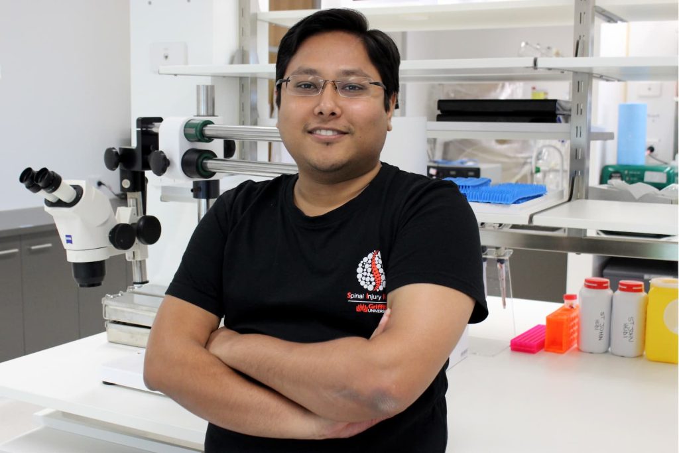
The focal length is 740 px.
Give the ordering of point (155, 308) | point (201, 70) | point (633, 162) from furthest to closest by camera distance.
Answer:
point (633, 162), point (201, 70), point (155, 308)

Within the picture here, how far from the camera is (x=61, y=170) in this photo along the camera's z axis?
4.46 meters

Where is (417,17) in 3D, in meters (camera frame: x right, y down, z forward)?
(0.26, -0.70, 2.46)

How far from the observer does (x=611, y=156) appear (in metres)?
5.08

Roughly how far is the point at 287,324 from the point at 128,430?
0.71 meters

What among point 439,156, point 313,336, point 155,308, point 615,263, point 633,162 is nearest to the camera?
point 313,336

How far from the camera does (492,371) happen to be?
5.97 feet

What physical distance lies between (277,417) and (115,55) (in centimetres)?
400

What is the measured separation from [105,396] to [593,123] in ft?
13.3

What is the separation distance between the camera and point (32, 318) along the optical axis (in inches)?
142

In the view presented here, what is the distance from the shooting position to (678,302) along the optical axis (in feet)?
6.01

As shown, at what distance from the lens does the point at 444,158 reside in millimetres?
5996

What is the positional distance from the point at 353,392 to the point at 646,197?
4.89 feet

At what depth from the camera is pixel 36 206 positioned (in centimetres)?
425

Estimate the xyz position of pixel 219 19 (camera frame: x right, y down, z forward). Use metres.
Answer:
(-0.40, -0.70, 2.49)

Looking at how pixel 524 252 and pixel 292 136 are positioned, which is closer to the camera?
pixel 292 136

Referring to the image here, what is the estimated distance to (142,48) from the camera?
262 centimetres

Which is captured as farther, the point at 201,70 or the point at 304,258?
the point at 201,70

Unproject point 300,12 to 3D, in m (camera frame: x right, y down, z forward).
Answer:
(-0.13, -0.71, 2.45)

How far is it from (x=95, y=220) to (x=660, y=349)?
1412 millimetres

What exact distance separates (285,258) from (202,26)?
139 cm

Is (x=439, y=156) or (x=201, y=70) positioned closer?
(x=201, y=70)

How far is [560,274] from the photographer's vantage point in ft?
15.2
